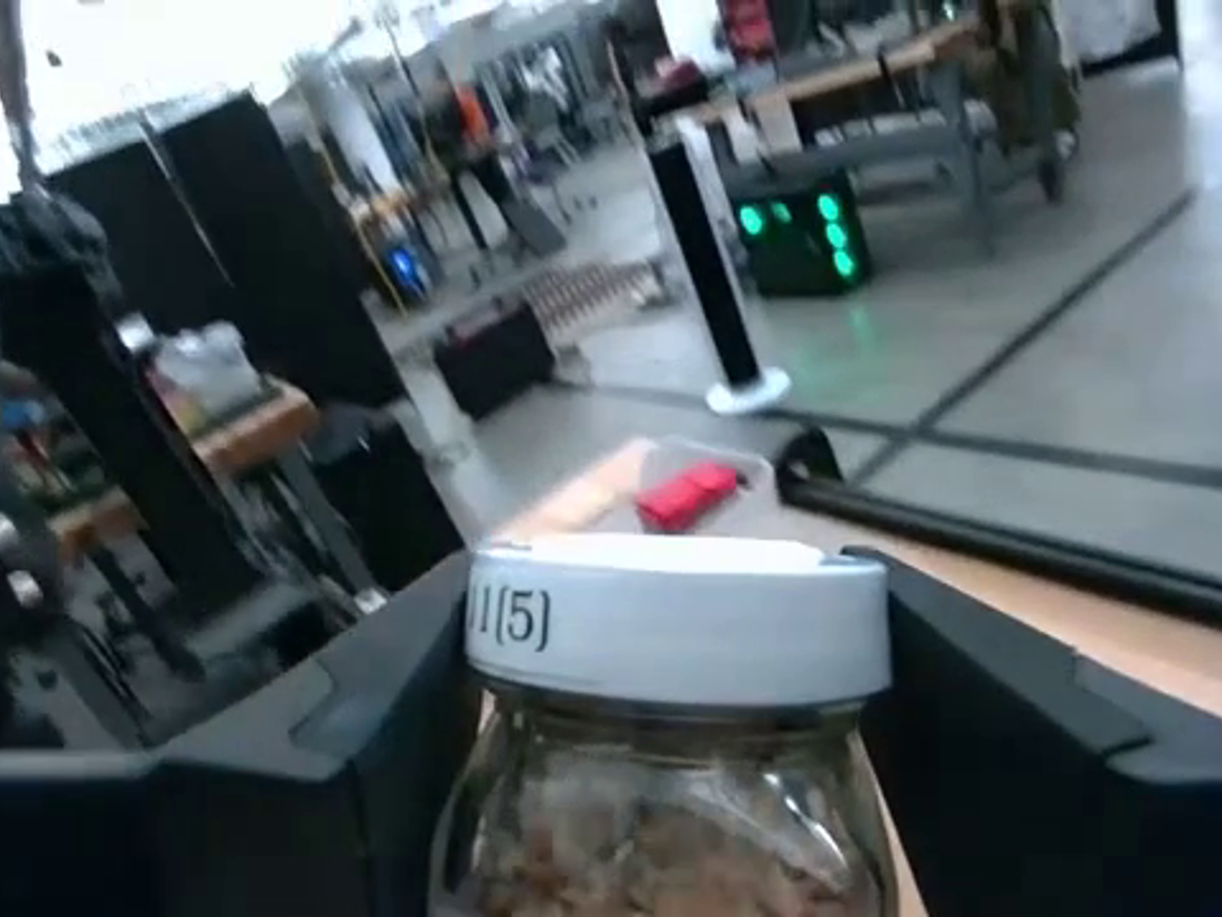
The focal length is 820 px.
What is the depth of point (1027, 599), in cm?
48.8
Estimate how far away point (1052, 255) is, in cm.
325.2
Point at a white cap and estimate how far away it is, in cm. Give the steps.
Position in the image: (655, 620)
Edge pixels: (466, 612), (886, 628)
Span in the image = sqrt((886 - 466)^2 + (628 - 612)^2) = 420 px
Actual span: about 4.3 cm
Distance = focal length * actual span / span in the image = 820 * 4.3 / 420 = 8.4 cm
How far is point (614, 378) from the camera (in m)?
4.086
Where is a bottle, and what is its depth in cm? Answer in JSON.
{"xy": [665, 798], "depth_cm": 7.7}
